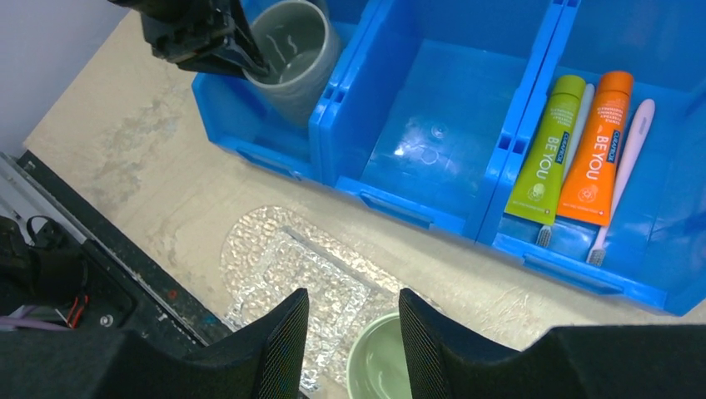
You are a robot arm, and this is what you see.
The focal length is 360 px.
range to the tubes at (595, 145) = 33.3 centimetres
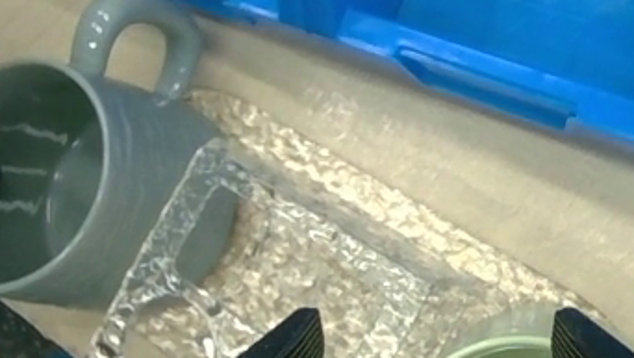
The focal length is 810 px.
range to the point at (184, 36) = 35.9 centimetres
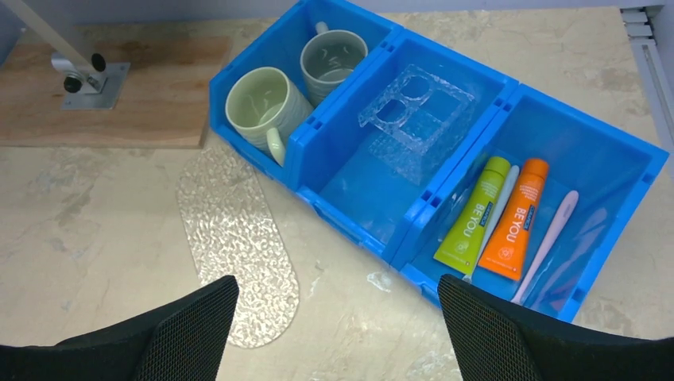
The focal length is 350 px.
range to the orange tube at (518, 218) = 39.8 centimetres
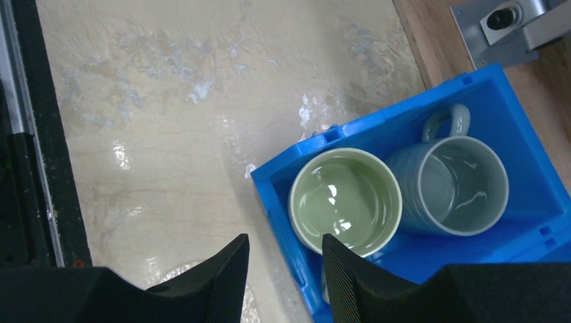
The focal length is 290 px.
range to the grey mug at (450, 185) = 30.5 centimetres
